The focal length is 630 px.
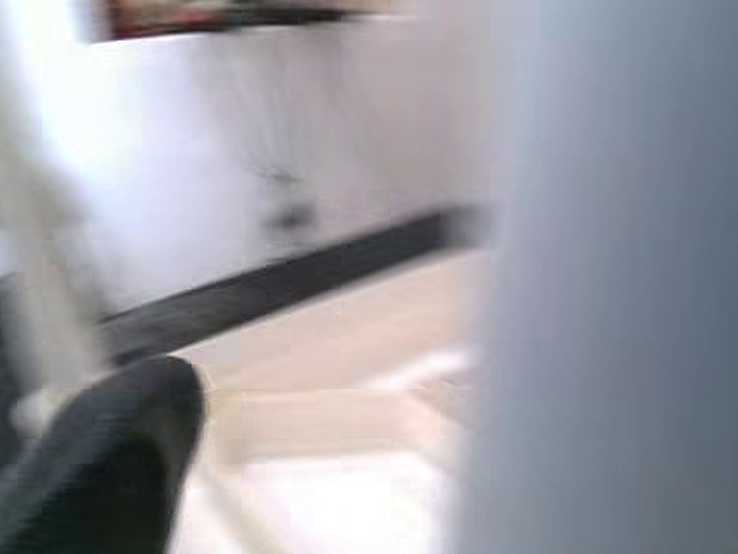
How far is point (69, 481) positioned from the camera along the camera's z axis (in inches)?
2.49

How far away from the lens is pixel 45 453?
2.63 inches

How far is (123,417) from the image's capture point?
0.241ft

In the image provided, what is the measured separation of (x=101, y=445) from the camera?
0.068 metres

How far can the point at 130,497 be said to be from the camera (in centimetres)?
7.0

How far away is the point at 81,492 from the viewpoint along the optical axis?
0.209ft

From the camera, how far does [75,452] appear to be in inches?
2.61

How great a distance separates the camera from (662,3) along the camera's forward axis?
9.0 centimetres
